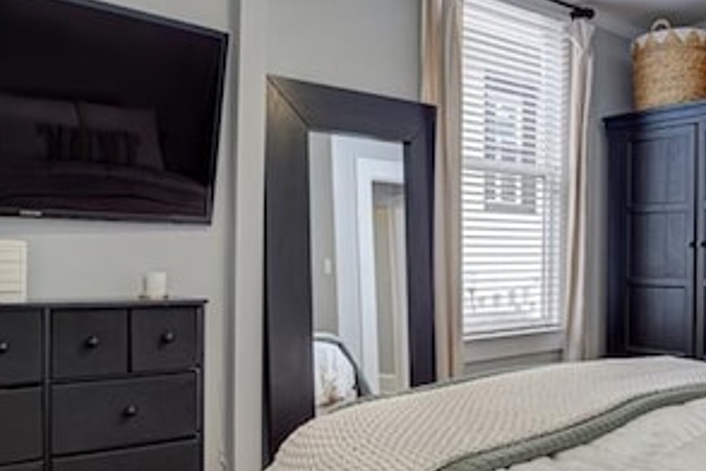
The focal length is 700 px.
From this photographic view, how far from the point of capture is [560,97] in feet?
13.2

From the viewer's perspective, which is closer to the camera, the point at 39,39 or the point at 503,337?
the point at 39,39

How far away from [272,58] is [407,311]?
4.20 ft

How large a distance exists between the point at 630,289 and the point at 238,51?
2.62 meters

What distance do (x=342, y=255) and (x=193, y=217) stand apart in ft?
2.20

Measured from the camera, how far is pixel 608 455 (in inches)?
49.4

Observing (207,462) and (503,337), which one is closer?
(207,462)

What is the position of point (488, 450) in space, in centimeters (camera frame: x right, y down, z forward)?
(26, 40, 127)

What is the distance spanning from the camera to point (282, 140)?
3063 mm

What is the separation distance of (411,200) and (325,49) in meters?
0.79

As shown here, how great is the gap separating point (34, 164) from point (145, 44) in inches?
22.5

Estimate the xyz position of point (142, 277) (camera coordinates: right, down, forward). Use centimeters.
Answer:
(-78, 17, 281)

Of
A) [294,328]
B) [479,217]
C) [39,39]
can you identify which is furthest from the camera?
[479,217]

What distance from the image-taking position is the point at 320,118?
3.16 m

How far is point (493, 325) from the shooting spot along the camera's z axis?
3.71 m

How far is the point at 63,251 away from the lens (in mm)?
2668

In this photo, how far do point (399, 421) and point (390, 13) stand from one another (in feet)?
7.96

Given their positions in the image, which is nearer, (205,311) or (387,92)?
(205,311)

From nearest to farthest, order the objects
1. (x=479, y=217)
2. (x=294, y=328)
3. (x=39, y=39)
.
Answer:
(x=39, y=39)
(x=294, y=328)
(x=479, y=217)

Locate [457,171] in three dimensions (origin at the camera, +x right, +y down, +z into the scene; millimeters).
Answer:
(535, -314, 3469)

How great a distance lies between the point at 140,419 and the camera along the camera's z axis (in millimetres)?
2442

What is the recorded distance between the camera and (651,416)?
1483 millimetres

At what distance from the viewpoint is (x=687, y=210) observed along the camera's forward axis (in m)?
3.74
